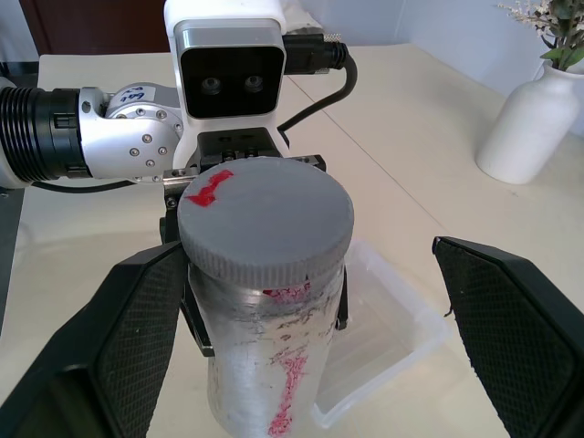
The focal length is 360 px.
Q: Distance of the spot at column 270, row 139 from camera < 20 cm? Write 1 for yes and 0 for no.
A: 1
Q: What is the Euclidean distance between the spot at column 484, row 163 and the spot at column 270, row 139?
A: 41.3 cm
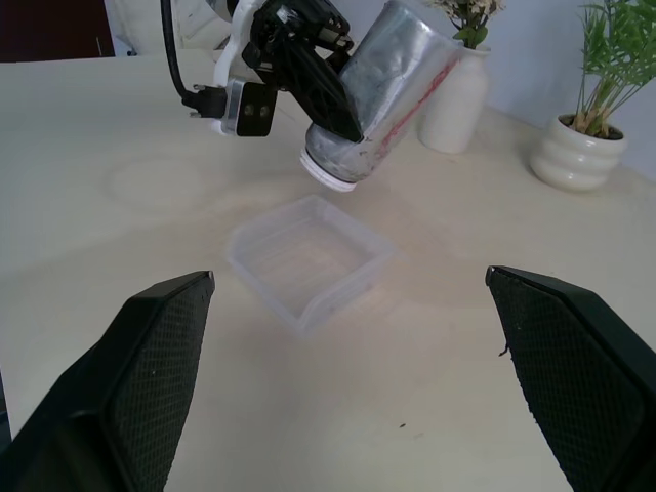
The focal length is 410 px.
Q: Distance of the spot at column 453, row 126 from camera < 30 cm? Write 1 for yes and 0 for no.
A: 0
Q: What is the Euclidean distance between the spot at column 416, row 26 and the spot at column 433, row 35?
A: 1.1 cm
